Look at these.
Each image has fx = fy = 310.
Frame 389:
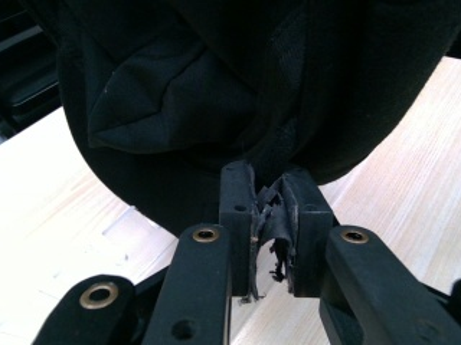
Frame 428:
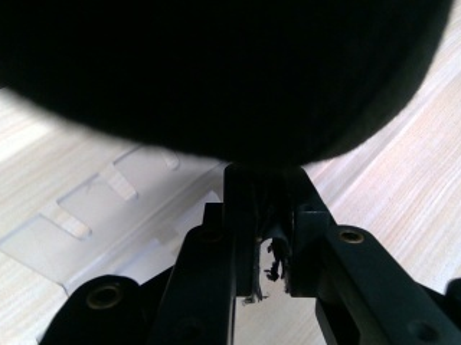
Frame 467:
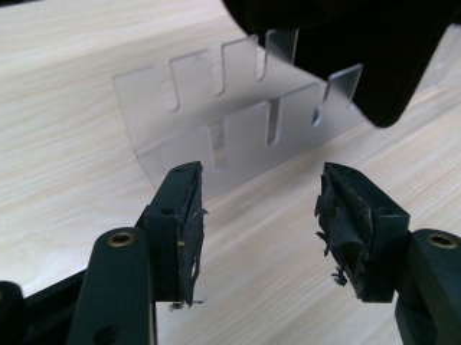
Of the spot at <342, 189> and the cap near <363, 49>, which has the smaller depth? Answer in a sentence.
Checking the spot at <342, 189> against the cap near <363, 49>, the one with less depth is the spot at <342, 189>.

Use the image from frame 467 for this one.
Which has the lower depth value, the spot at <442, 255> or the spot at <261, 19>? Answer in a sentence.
The nearer to the camera, of the spot at <442, 255> and the spot at <261, 19>, is the spot at <442, 255>.

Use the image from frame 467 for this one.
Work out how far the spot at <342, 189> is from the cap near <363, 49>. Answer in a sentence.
The straight-line distance between the spot at <342, 189> and the cap near <363, 49> is 5.5 inches.

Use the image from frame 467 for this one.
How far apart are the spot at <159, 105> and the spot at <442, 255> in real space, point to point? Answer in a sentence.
The direct distance between the spot at <159, 105> and the spot at <442, 255> works out to 7.4 inches.

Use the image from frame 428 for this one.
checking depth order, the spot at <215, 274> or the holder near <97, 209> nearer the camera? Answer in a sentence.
Of the spot at <215, 274> and the holder near <97, 209>, the lower depth value goes to the spot at <215, 274>.

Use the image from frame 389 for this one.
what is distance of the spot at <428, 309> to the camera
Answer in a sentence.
Seen from the camera, the spot at <428, 309> lies at a depth of 2.0 inches.

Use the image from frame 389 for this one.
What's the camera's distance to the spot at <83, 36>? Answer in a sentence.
The range from the camera to the spot at <83, 36> is 6.1 inches.

